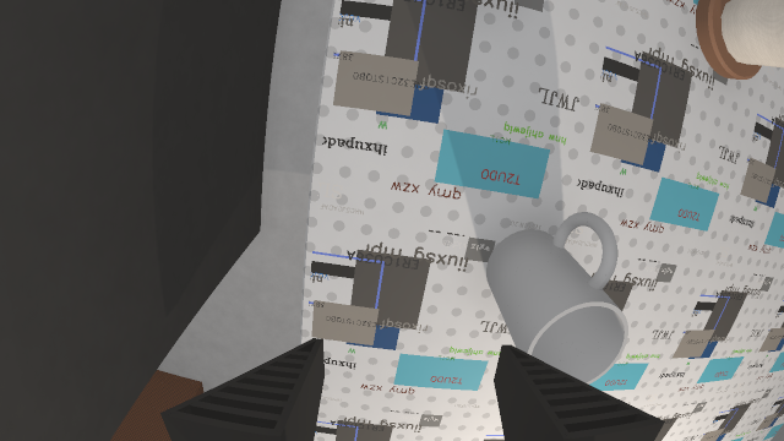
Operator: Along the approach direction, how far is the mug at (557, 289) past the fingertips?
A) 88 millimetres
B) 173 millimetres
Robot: A
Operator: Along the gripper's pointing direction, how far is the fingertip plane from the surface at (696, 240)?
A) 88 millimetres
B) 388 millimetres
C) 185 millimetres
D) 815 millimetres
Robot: C
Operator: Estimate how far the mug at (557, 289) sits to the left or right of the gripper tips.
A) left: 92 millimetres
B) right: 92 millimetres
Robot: B
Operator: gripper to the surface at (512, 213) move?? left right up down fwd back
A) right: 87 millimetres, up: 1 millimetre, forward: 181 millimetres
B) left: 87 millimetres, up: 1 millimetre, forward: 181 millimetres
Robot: A
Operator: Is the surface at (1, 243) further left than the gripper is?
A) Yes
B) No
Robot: A
